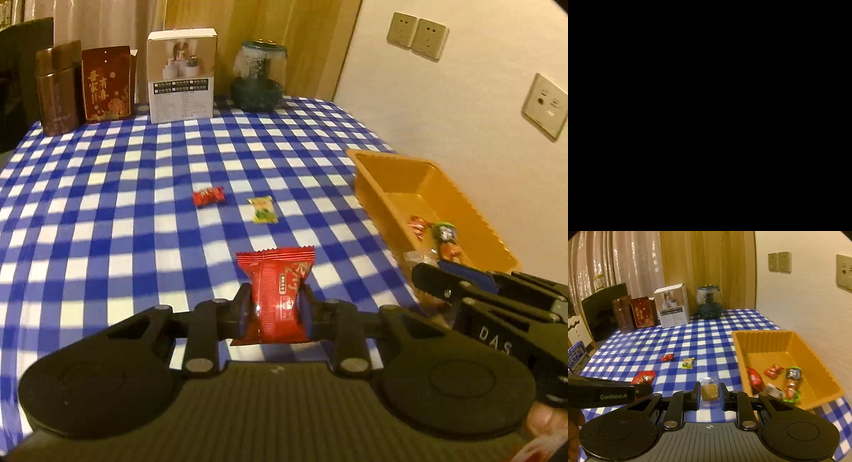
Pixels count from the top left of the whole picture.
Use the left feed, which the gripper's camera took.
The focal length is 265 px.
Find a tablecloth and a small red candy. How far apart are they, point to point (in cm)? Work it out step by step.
Tablecloth: pixel (106, 199), depth ≈ 31.0 cm
Small red candy: pixel (209, 196), depth ≈ 33.2 cm
Difference across the image ≈ 14.6 cm
Depth difference = 33.2 - 31.0 = 2.2 cm
Distance = √(difference across the image² + depth difference²) = √(14.6² + 2.2²) = 14.8 cm
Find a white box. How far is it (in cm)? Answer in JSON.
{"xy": [181, 75], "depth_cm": 43.0}
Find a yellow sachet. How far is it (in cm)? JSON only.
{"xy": [263, 210], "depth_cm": 33.4}
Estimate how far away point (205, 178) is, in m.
0.377
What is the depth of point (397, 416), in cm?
4.0
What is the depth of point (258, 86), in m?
0.529
